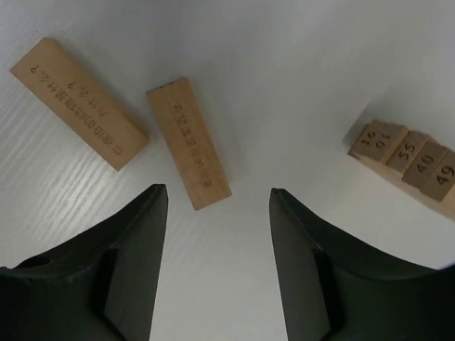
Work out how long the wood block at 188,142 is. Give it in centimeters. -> 7.3 cm
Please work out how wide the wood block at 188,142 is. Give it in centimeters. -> 2.4 cm
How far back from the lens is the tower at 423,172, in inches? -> 6.9 in
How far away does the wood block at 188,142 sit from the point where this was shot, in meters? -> 0.205 m
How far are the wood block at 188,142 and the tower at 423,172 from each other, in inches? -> 4.8 in
